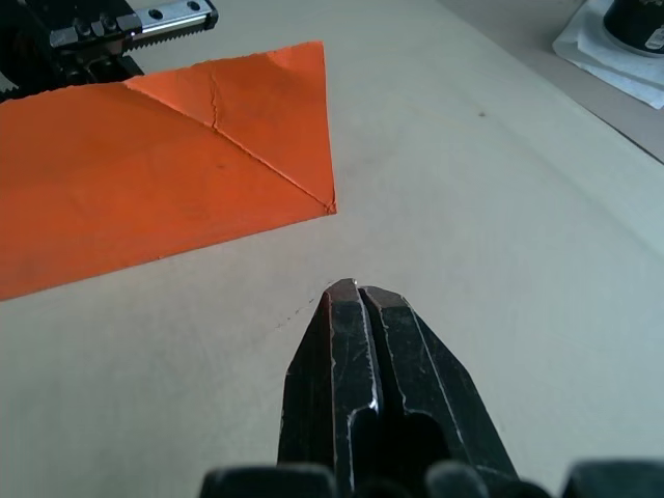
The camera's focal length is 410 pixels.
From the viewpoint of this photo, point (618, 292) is 180 mm away.
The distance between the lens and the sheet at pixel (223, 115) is 141 mm.
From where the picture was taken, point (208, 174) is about 155 mm away.
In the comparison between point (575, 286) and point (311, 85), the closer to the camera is point (311, 85).
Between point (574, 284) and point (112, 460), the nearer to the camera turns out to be point (112, 460).
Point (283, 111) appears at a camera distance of 147 mm.
